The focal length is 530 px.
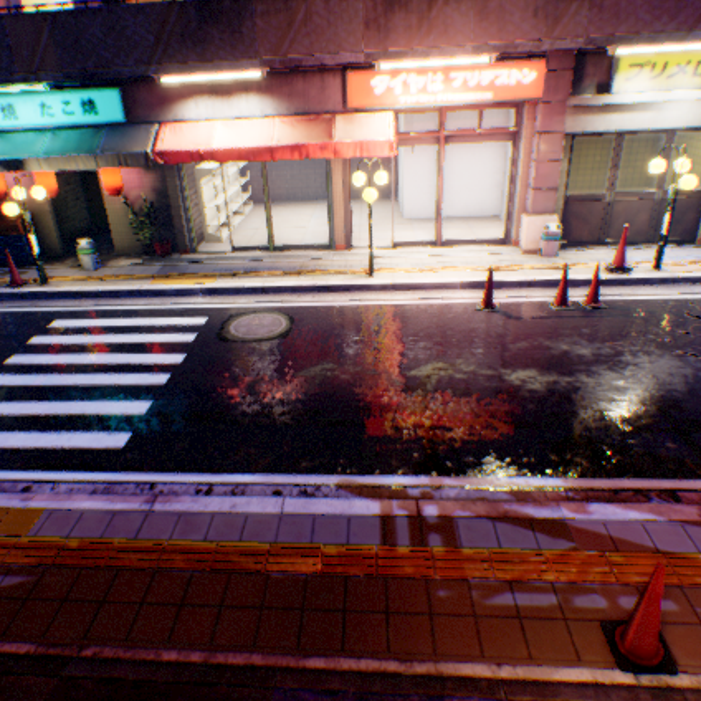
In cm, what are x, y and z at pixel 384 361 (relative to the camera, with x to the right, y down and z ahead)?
(51, 15, 855)

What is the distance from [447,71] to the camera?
10.7 metres

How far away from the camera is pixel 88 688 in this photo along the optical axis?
3.84 metres

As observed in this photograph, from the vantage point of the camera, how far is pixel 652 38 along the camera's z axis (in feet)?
31.4

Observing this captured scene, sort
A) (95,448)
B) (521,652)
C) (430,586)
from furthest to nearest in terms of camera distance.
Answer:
(95,448) > (430,586) > (521,652)

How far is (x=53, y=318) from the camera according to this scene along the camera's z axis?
10.5m

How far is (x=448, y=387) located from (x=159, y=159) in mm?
7945

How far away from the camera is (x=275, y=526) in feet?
17.3

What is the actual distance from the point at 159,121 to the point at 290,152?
10.4 feet

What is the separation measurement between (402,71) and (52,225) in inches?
378

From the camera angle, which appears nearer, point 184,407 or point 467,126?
point 184,407

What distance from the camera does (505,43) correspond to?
962 cm

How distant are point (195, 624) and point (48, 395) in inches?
200

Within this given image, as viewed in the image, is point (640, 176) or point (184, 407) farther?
point (640, 176)

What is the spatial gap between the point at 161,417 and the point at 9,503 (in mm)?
2126

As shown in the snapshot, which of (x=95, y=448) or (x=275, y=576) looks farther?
(x=95, y=448)

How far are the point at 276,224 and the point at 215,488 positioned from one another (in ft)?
36.7

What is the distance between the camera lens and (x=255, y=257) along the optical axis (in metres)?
12.8

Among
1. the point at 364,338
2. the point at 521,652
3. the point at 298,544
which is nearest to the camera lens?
the point at 521,652

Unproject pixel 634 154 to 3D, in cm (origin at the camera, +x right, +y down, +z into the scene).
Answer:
(747, -524, 1423)

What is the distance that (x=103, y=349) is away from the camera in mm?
9196

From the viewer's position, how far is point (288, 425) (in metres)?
7.08

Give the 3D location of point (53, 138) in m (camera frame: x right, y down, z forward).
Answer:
(-6.75, -4.83, 11.35)
